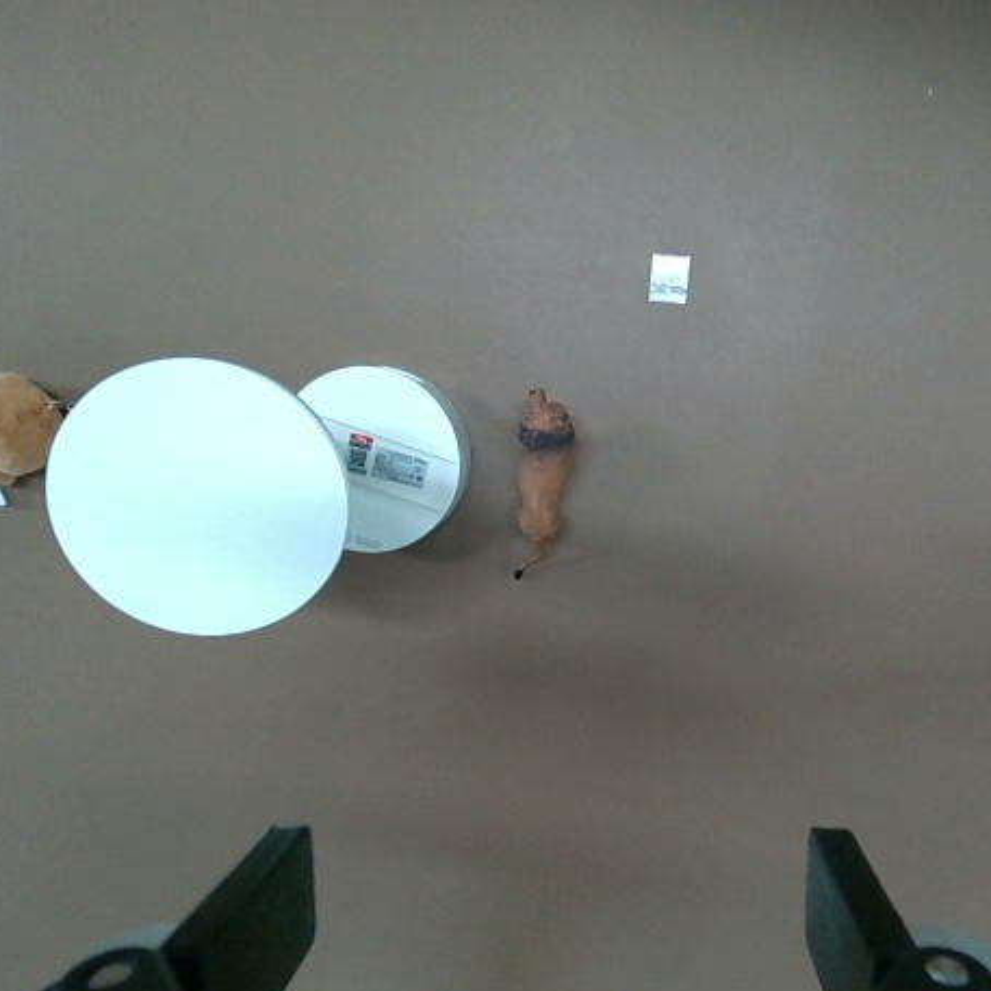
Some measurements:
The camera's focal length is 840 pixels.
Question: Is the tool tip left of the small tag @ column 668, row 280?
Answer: yep

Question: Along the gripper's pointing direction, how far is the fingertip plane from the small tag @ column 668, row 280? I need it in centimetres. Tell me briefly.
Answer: Roughly 39.0 centimetres.

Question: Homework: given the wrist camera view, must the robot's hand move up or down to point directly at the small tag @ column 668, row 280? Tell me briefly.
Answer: Shift up.

